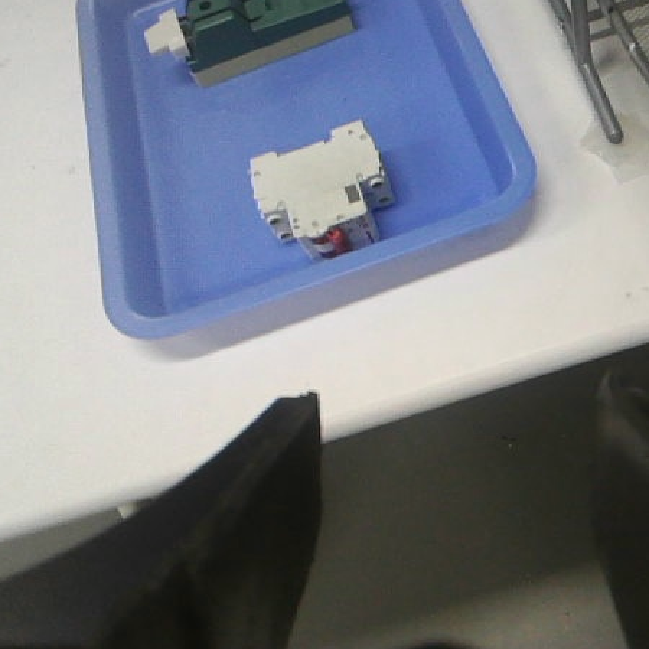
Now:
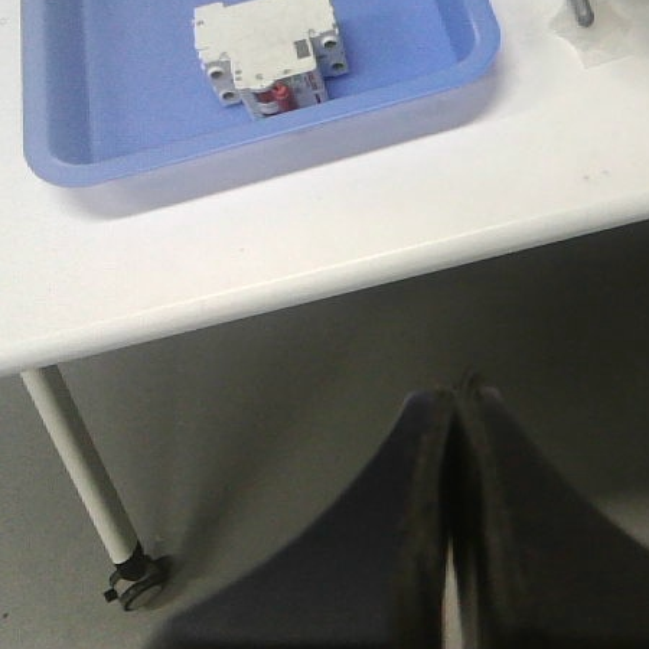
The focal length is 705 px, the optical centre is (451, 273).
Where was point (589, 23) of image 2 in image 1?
[619, 141]
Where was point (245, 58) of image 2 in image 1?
[301, 206]
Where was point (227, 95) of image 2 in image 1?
[284, 235]
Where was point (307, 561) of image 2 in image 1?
on the gripper
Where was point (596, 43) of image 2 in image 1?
[627, 159]
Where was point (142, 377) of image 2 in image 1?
hidden
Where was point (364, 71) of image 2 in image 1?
[409, 201]
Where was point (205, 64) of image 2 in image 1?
[264, 213]
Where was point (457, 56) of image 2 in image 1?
[498, 189]
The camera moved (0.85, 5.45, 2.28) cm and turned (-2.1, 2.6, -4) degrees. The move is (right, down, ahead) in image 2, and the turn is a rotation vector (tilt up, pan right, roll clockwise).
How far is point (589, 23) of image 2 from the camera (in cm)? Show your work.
Same point in image 1: (619, 141)
Lens distortion: small
Without the rotation = (619, 141) rotated by (2.1, -2.6, 4) degrees = (596, 126)
Parallax in y = 126 - 23 = 103 px
Pixels from centre = 126 - 273 = -147 px
Depth = (focal length * move down - pixels from centre * move ahead) / parallax = (705 * 5.45 - (-147) * 2.28) / 103 = (3842.25 - (-335.16)) / 103 = 4177.41 / 103 = 40.6 cm
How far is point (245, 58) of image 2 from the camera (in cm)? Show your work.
Same point in image 1: (301, 206)
Lens distortion: small
Without the rotation = (301, 206) rotated by (2.1, -2.6, 4) degrees = (273, 167)
Parallax in y = 167 - 58 = 109 px
Pixels from centre = 167 - 273 = -106 px
Depth = (focal length * move down - pixels from centre * move ahead) / parallax = (705 * 5.45 - (-106) * 2.28) / 109 = (3842.25 - (-241.68)) / 109 = 4083.93 / 109 = 37.5 cm
